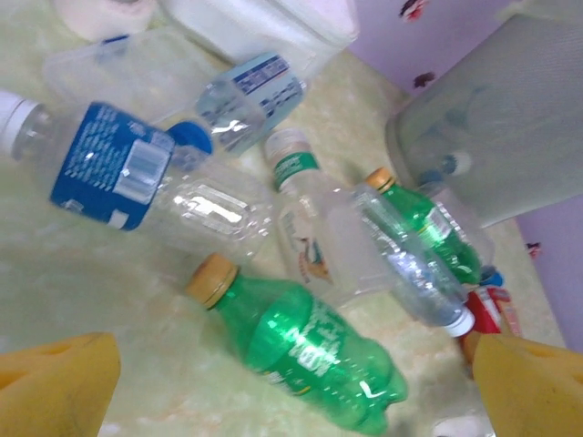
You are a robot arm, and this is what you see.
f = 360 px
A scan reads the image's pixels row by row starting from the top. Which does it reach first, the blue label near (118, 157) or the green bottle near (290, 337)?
the blue label
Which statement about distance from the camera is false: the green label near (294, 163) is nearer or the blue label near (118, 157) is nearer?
the green label is nearer
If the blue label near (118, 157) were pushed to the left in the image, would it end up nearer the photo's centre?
no
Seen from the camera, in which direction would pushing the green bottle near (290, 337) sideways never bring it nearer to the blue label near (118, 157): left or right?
right
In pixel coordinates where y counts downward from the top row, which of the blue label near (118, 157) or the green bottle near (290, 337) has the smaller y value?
the blue label
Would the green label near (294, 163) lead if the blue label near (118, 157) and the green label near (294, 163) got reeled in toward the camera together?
no
